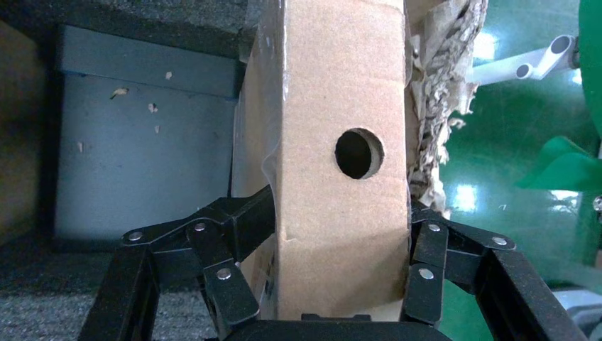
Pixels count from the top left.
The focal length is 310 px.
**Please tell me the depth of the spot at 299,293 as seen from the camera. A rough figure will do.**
Around 0.10 meters

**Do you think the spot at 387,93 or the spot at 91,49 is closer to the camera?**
The spot at 387,93

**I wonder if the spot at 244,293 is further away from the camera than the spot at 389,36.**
No

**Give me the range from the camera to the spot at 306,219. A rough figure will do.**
Around 0.11 meters

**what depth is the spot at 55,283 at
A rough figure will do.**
Around 0.25 meters

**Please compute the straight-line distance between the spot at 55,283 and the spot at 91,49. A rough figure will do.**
Around 0.22 meters

